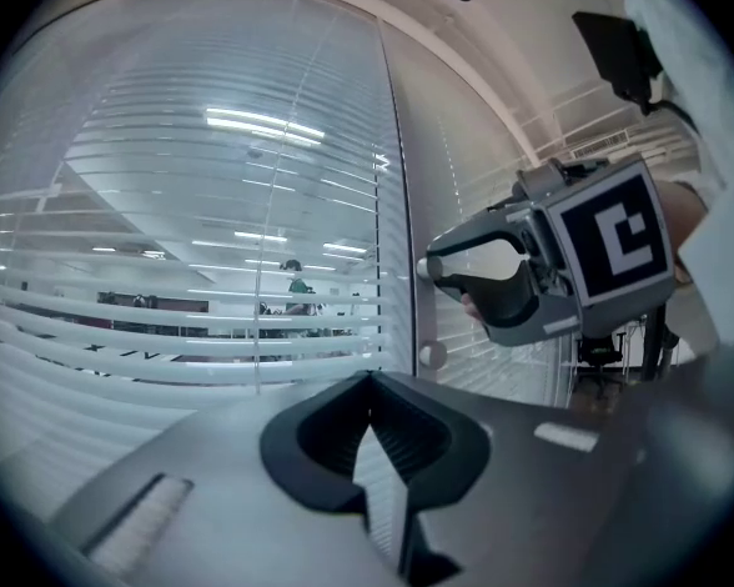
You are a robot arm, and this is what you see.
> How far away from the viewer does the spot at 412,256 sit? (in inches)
7.8 inches.
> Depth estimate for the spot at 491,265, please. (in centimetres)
31.4 centimetres.
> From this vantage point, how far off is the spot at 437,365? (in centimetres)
18.9 centimetres.
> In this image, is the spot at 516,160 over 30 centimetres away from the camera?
Yep.
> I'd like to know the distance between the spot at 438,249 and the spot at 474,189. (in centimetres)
28.8 centimetres.
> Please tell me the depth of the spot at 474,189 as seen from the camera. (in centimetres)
32.7 centimetres.
